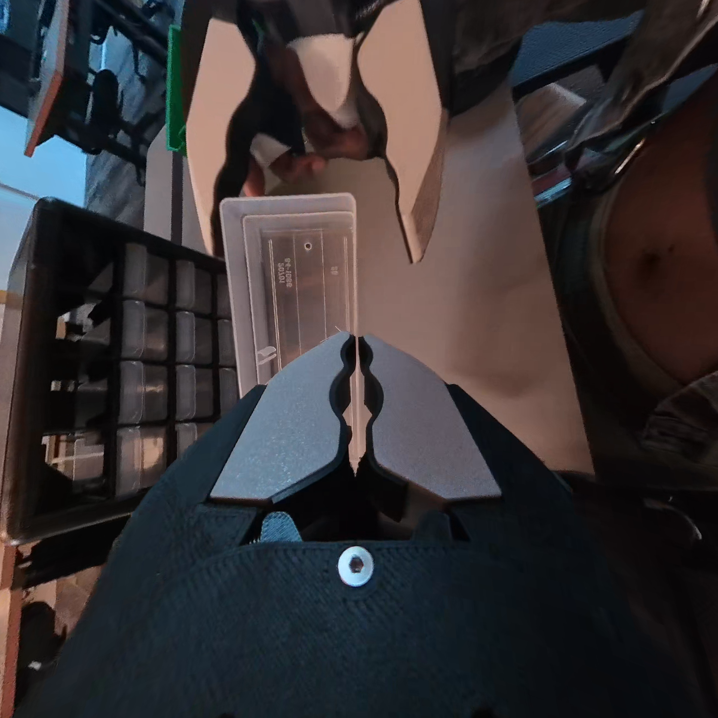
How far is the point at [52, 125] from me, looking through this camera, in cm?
180.6 cm

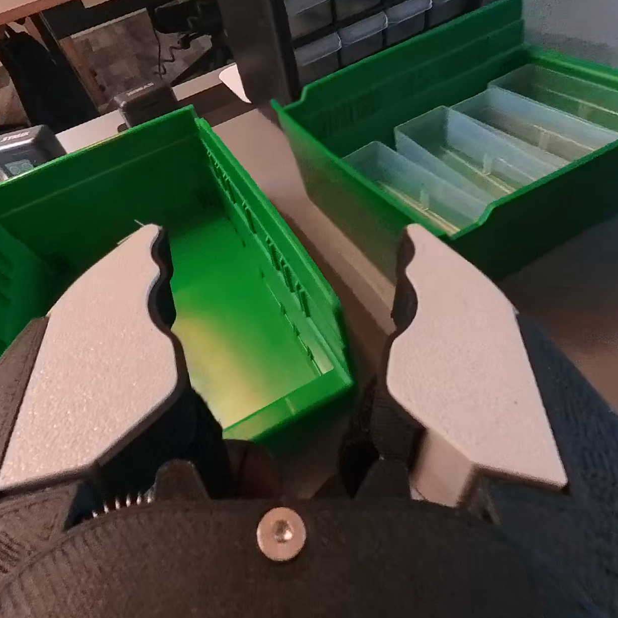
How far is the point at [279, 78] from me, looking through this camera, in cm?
39.0 cm

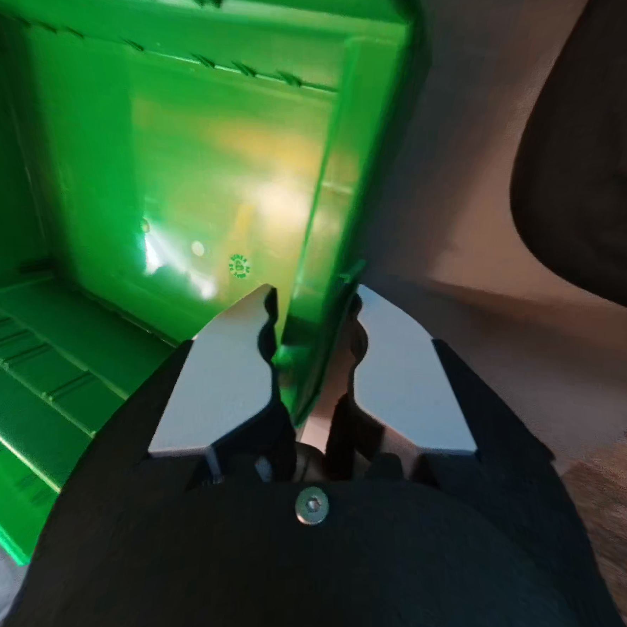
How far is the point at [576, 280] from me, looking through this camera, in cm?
9.6 cm

